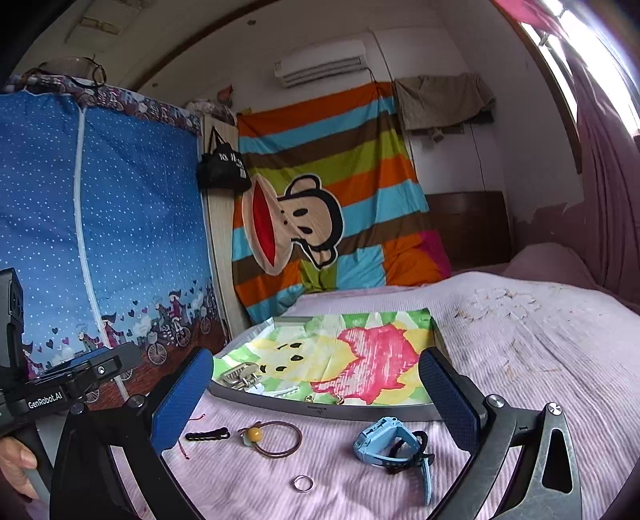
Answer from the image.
Q1. Given 0.7 metres, is the spot at pixel <229, 333> nearer the camera than that?
A. No B. Yes
A1. A.

Q2. I want to know how far the spot at pixel <385, 91> is from the camera.
A. 2.12 metres B. 3.14 metres C. 0.96 metres D. 1.43 metres
A2. D.

Q3. Report the depth value at the spot at pixel <390, 252>.
A. 2.64 metres B. 1.35 metres
A3. B.

Q4. Say whether the spot at pixel <303, 301> is located less than 0.7 metres from the camera that shot this.
A. No B. Yes
A4. A.

Q5. The spot at pixel <151, 157> or the spot at pixel <445, 397>: which one is nearer the camera?
A. the spot at pixel <151, 157> B. the spot at pixel <445, 397>
A5. B.

Q6. What's the z-distance of the spot at pixel <252, 200> from the camera?
A. 3.40 metres B. 2.28 metres C. 1.53 metres D. 1.03 metres
A6. C.

